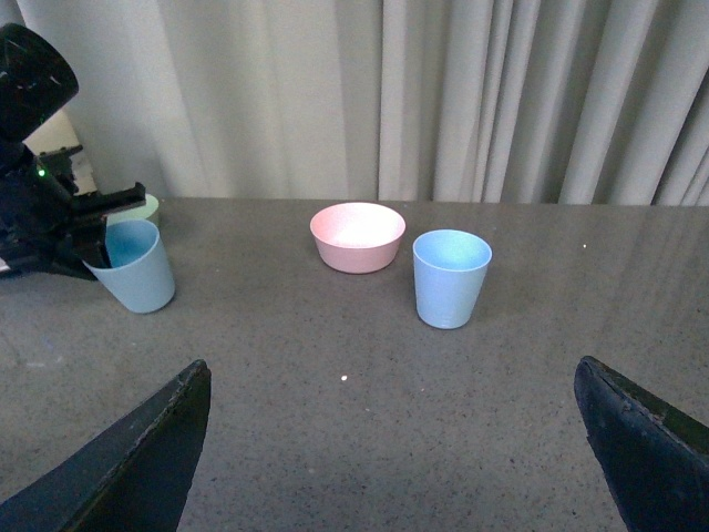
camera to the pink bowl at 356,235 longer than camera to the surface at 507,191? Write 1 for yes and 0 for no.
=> 0
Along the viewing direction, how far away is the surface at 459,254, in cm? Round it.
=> Approximately 48 centimeters.
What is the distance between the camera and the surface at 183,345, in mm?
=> I'd estimate 449 millimeters.
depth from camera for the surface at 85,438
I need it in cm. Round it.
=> 36 centimeters, roughly.
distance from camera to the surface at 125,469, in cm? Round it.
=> The camera is 7 centimeters from the surface at 125,469.
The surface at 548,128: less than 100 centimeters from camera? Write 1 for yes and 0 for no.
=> 1
